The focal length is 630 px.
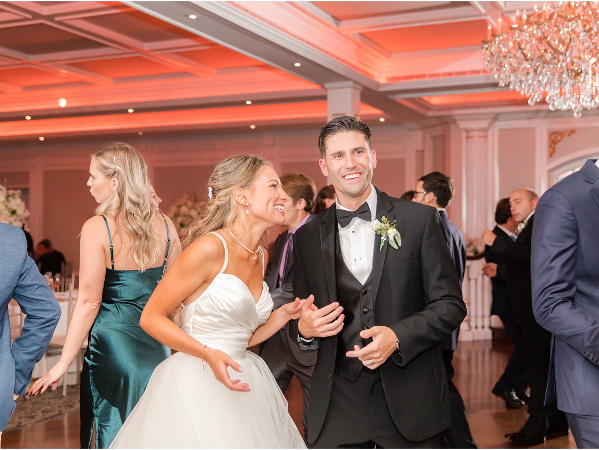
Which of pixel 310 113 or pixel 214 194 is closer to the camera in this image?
pixel 214 194

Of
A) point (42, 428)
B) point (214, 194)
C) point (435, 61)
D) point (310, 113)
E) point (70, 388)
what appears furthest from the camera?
point (310, 113)

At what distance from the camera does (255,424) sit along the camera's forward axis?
2.22 meters

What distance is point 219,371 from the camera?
6.66 ft

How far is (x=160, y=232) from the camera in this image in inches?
119

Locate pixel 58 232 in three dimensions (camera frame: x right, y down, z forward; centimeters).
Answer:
(-526, 17, 1370)

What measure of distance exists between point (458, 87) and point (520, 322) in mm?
4204

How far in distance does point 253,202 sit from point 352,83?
5663 mm

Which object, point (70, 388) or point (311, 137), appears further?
point (311, 137)

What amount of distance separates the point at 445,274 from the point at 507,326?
12.5ft

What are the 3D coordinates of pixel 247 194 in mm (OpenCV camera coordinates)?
(-199, -117, 2389)

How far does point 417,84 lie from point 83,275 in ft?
20.4

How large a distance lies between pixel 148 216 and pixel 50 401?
12.0 ft

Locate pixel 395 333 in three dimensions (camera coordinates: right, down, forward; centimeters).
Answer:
(31, 35, 205)

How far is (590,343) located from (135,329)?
1.89 m

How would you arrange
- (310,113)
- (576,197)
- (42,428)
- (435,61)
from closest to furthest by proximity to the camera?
(576,197), (42,428), (435,61), (310,113)

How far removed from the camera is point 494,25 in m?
6.74

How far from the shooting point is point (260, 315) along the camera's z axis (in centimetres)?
242

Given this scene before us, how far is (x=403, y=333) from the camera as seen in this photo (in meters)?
2.05

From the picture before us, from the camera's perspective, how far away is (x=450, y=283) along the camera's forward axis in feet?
7.15

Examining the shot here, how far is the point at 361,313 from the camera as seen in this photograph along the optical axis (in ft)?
7.23

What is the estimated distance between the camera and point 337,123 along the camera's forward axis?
2.28 meters

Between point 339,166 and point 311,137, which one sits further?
point 311,137
